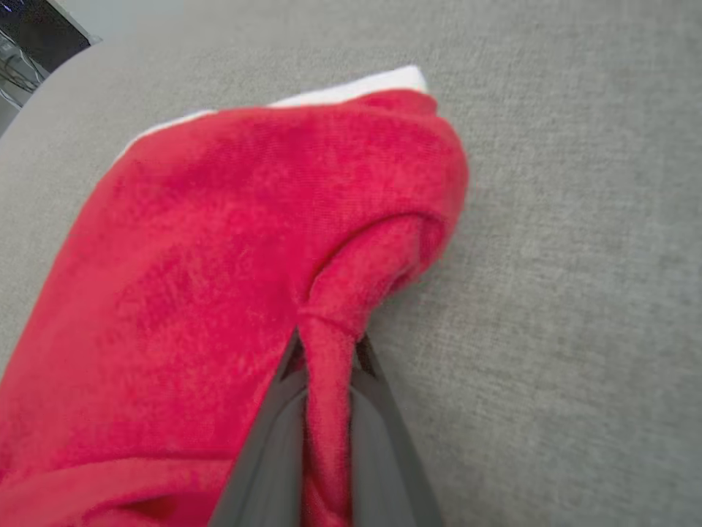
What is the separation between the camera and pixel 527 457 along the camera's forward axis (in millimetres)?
81

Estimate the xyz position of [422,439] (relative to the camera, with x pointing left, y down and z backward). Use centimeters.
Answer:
(-1.7, 4.3, -8.9)

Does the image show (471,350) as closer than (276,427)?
No

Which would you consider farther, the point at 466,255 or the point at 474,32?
the point at 474,32

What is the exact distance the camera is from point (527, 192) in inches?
4.12

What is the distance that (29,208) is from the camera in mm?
226

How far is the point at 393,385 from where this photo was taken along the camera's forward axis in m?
0.096

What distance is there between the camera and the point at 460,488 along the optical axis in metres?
0.083

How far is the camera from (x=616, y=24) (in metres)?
0.120

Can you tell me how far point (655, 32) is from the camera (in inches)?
4.48

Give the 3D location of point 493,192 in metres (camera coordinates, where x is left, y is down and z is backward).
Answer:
(-0.041, -0.021, -0.108)

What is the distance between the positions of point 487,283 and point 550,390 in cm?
2.9

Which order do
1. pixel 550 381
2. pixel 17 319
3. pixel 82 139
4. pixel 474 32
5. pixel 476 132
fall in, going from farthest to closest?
pixel 82 139, pixel 17 319, pixel 474 32, pixel 476 132, pixel 550 381

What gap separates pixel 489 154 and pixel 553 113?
0.022 metres

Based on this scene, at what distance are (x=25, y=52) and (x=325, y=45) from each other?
156.3cm

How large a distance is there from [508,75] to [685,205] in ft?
0.219

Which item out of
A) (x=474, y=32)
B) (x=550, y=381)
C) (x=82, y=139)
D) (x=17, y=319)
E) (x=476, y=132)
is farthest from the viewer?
(x=82, y=139)

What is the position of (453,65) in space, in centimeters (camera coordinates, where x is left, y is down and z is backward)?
(-3.8, -7.4, -13.6)

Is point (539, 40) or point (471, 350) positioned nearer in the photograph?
point (471, 350)

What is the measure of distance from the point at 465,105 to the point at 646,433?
0.104 meters

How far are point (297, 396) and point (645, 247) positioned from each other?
0.088m

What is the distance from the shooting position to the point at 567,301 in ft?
0.296

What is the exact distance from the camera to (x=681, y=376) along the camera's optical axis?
0.077 metres
